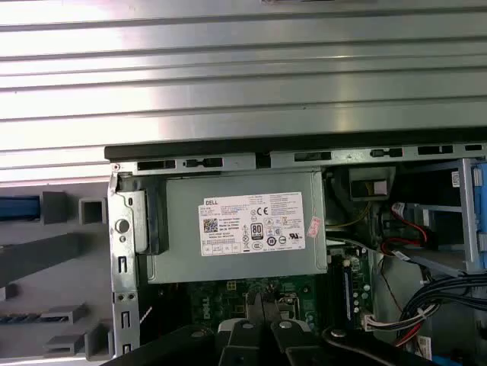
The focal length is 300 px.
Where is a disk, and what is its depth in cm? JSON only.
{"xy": [19, 207], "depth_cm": 30.5}
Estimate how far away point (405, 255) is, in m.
0.289
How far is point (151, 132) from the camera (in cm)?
38.1
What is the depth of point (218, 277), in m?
0.222
